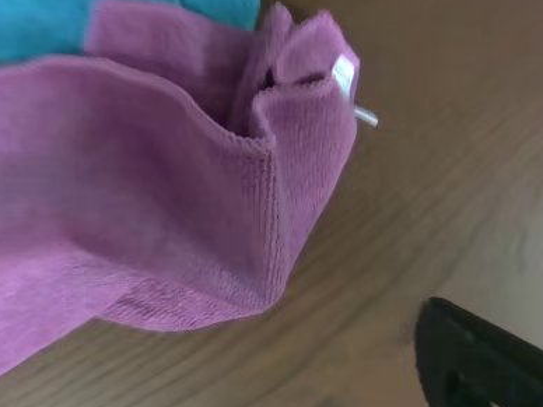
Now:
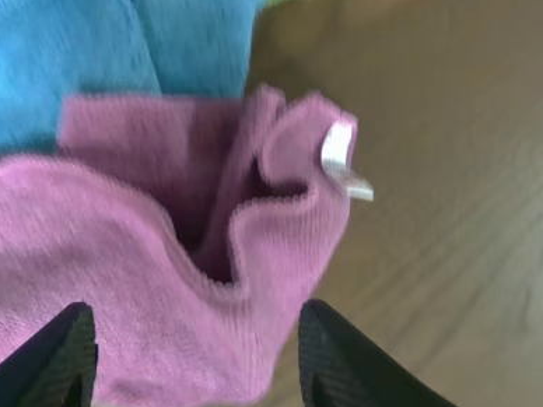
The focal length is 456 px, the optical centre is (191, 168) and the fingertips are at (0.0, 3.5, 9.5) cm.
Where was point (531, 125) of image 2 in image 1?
[517, 77]
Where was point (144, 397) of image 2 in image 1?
[157, 313]
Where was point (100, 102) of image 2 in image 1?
[127, 5]
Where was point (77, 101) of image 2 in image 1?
[106, 3]
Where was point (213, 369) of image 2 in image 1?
[229, 269]
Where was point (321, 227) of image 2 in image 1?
[334, 124]
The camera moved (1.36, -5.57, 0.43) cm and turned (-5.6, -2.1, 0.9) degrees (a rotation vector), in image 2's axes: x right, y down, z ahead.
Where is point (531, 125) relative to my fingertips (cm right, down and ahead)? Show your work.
Match in image 1: (517, 77)
Lens distortion: small
With the camera's turn undone = (517, 77) rotated by (5.6, 2.1, -0.9) degrees = (550, 21)
Disparity in y = 21 - 125 = -104 px
Pixels from centre = 21 - 168 = -147 px
Depth = (focal length × move down - pixels from centre × move ahead) / disparity = (456 × (-5.57) - (-147) × 0.43) / (-104) = (-2539.92 - (-63.21)) / (-104) = -2476.71 / (-104) = 23.8 cm
Right of the camera ≈ 18.0 cm
Down from the camera ≈ -2.3 cm
From the fingertips = (right, down, depth) - fingertips = (18.0, -2.3, 23.8) - (0.0, 3.5, 9.5) = (18.0, -5.8, 14.3) cm
Is that point where the fingertips would close? no
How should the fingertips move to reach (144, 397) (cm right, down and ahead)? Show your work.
Match in image 1: (157, 313)
Lens distortion: small
With the camera's turn undone = (157, 313) rotated by (5.6, 2.1, -0.9) degrees = (176, 265)
Disparity in y = 265 - 397 = -132 px
Pixels from centre = 265 - 168 = 97 px
Depth = (focal length × move down - pixels from centre × move ahead) / disparity = (456 × (-5.57) - 97 × 0.43) / (-132) = (-2539.92 - 41.71) / (-132) = -2581.63 / (-132) = 19.6 cm
Right of the camera = (x - centre x) × depth / focal length = (144 - 191) × 19.6 / 456 = -2.0 cm
Down from the camera = (y - centre y) × depth / focal length = (397 - 168) × 19.6 / 456 = 9.8 cm
From the fingertips = (right, down, depth) - fingertips = (-2.0, 9.8, 19.6) - (0.0, 3.5, 9.5) = (-2.0, 6.3, 10.1) cm
Is that point where the fingertips would close? no
